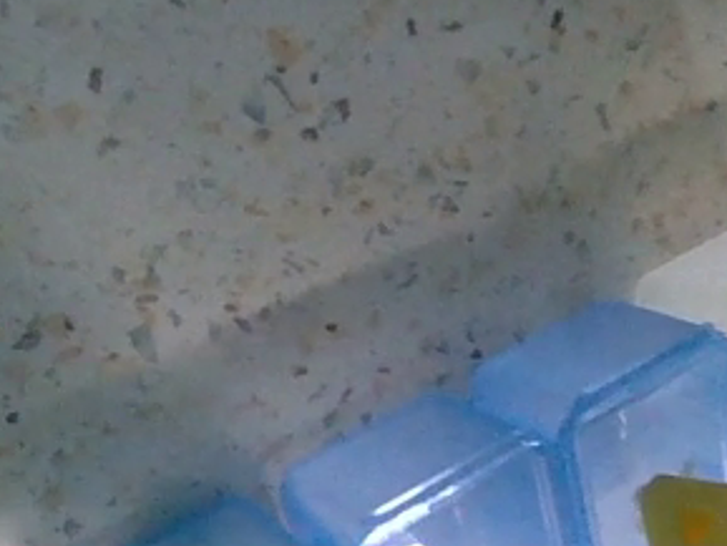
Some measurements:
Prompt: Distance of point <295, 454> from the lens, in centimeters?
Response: The depth of point <295, 454> is 11.8 cm.

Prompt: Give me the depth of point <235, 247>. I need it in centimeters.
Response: Relative to the camera, point <235, 247> sits at a depth of 10.8 cm.

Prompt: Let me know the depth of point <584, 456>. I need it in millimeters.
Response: The camera sees point <584, 456> at a depth of 109 mm.

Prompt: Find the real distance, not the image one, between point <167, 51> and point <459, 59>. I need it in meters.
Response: As the crow flies, point <167, 51> to point <459, 59> is 0.035 m.

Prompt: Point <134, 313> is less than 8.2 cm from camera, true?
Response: no

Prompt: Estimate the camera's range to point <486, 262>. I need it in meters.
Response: From the lens, point <486, 262> is about 0.126 m away.

